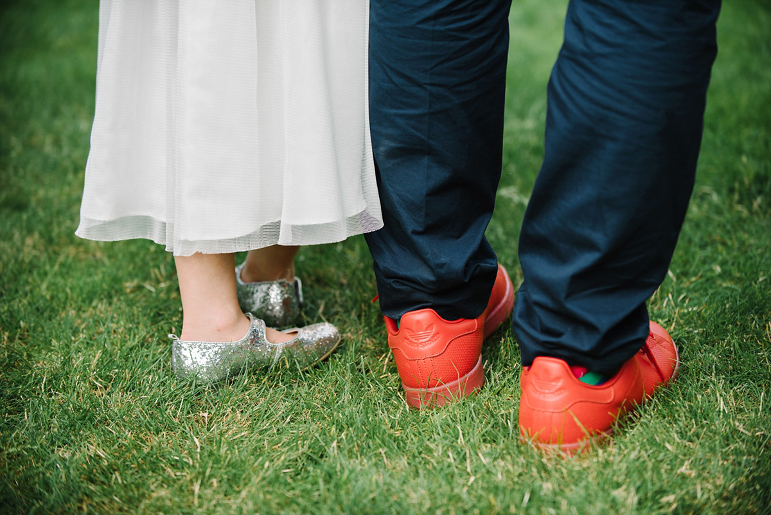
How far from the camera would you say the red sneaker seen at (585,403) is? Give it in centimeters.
81.7
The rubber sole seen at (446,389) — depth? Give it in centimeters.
90.7
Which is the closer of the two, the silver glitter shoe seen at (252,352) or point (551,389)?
point (551,389)
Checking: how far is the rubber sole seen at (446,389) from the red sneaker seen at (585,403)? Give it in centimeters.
15.4
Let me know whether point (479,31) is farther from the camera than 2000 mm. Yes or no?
No
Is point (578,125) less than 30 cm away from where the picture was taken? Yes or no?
No
